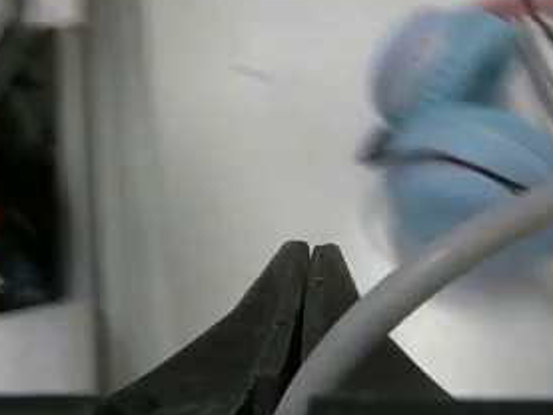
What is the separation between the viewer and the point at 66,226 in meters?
0.454

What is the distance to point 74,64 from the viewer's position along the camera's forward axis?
1.692ft

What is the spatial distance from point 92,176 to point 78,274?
6.5cm

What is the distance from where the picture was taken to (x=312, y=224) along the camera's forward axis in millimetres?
433

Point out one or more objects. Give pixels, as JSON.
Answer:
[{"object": "cable", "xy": [544, 210]}]

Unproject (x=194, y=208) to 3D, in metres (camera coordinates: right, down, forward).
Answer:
(-0.046, 0.000, 0.452)

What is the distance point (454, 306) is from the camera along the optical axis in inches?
15.64

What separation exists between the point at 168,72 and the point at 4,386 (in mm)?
209

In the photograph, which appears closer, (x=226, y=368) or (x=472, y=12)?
(x=226, y=368)

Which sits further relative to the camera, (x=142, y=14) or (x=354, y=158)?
(x=142, y=14)

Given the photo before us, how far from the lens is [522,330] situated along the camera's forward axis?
38.5 cm

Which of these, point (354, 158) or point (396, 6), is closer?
point (354, 158)

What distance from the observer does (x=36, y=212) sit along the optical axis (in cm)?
45.7

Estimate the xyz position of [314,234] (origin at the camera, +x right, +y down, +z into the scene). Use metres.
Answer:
(0.021, 0.014, 0.430)

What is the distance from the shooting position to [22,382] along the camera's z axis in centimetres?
41.1

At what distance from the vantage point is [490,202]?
0.346 meters

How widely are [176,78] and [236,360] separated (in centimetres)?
42.6

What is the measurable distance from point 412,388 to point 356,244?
34.5 centimetres
